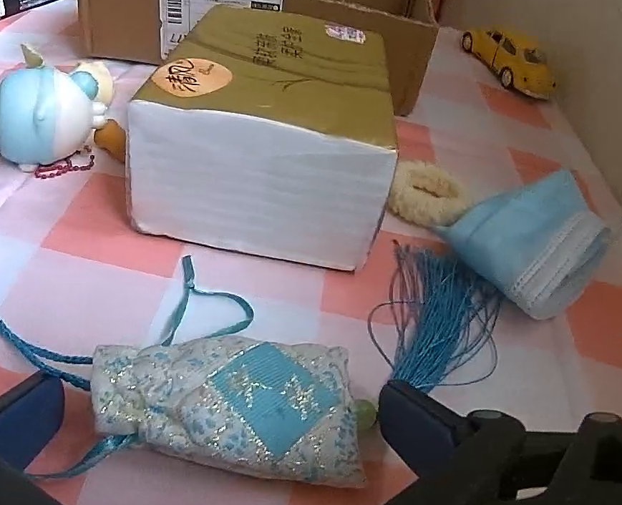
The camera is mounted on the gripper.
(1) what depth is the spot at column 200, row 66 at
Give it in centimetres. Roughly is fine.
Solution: 19 centimetres
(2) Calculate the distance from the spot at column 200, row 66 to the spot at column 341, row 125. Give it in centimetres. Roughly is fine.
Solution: 6 centimetres
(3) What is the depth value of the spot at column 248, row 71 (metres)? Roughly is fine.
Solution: 0.20 metres
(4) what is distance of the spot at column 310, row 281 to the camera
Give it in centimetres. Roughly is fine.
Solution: 21 centimetres
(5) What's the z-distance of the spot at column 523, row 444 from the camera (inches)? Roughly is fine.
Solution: 3 inches
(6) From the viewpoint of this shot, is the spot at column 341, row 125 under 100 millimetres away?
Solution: no
